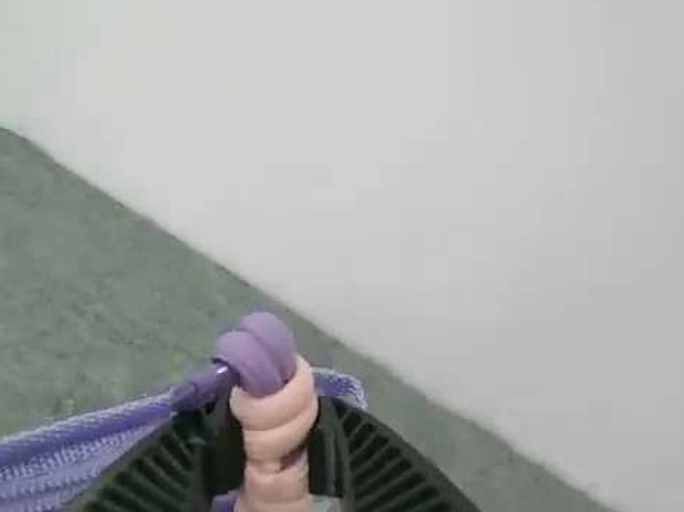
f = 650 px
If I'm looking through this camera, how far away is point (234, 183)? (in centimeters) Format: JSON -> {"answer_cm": 47}
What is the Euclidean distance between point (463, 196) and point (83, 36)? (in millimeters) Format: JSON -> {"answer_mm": 280}
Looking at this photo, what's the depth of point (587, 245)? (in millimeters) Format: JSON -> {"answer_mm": 421}
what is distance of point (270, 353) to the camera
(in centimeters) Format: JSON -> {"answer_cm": 11}
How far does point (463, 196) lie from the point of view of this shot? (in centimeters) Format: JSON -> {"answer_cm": 43}
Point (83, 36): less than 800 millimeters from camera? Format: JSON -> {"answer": true}
